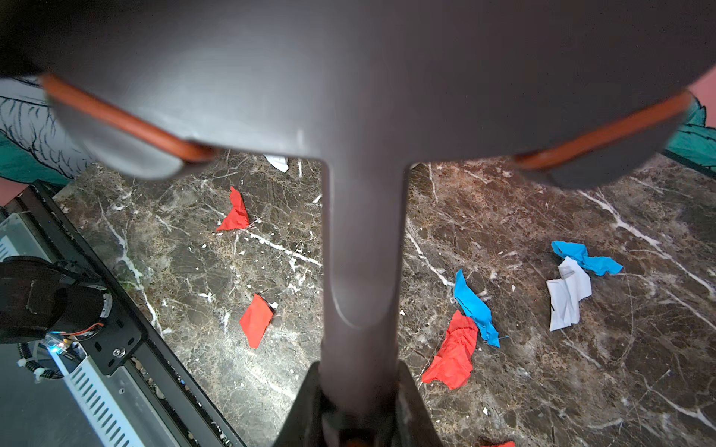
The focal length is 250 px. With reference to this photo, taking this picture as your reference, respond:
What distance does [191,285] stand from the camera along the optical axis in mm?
406

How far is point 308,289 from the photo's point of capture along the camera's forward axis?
388mm

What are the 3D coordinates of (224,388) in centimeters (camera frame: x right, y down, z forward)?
(-18.4, 20.6, 35.4)

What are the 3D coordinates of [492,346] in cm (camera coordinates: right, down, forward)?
(18.7, 14.6, 34.2)

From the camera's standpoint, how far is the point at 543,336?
34.1 cm

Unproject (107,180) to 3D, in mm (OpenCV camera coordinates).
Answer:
(-479, -95, 486)

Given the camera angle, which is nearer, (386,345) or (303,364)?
(386,345)

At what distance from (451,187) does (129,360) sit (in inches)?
22.10

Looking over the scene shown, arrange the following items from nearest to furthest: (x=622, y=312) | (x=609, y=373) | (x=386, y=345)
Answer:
(x=386, y=345) → (x=609, y=373) → (x=622, y=312)

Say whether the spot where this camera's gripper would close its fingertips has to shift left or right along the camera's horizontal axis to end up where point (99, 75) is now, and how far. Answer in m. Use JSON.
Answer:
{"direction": "left", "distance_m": 0.043}

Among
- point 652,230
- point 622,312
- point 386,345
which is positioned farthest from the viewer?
point 652,230

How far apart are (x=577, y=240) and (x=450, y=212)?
7.34 inches

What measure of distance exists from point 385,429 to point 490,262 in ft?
1.184

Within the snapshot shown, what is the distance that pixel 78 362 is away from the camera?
0.382 meters

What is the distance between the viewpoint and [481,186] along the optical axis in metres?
0.417

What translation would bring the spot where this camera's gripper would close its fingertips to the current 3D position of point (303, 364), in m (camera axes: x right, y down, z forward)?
(-0.072, 0.124, 0.261)

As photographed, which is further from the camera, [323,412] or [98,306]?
[98,306]

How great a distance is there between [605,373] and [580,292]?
0.096 meters

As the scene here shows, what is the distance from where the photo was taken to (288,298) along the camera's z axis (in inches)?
15.21

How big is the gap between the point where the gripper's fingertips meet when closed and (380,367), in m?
0.034

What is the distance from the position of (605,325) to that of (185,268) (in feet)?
2.060

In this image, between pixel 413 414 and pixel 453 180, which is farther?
pixel 453 180

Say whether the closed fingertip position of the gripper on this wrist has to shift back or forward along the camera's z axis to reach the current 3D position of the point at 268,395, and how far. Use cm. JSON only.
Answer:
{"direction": "forward", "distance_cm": 25.3}

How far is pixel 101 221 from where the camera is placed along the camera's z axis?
18.08 inches

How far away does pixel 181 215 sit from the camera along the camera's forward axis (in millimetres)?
448

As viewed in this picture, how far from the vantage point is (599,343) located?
0.333 m
